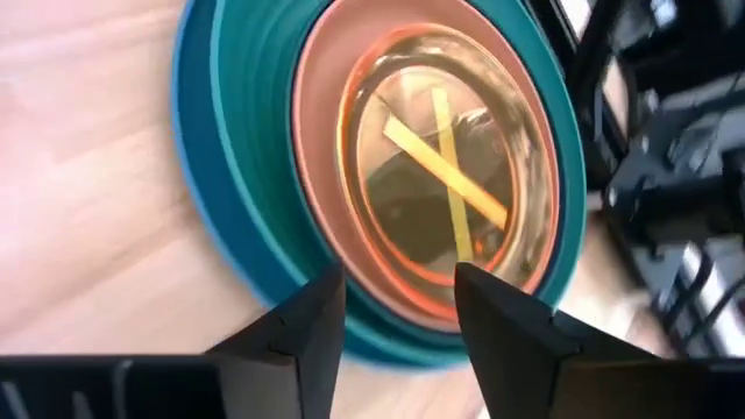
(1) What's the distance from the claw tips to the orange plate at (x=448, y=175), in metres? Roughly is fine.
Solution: Roughly 0.11 metres.
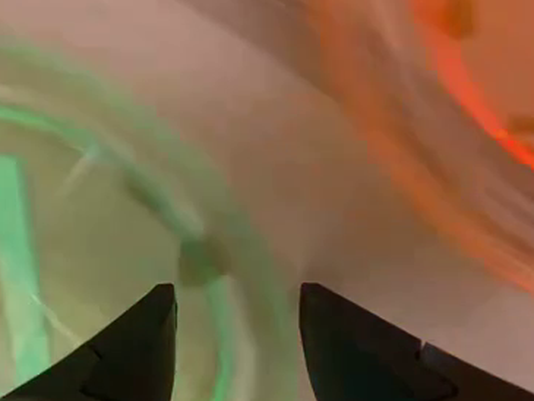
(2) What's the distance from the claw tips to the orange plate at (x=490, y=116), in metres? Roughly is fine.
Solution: Roughly 0.06 metres.
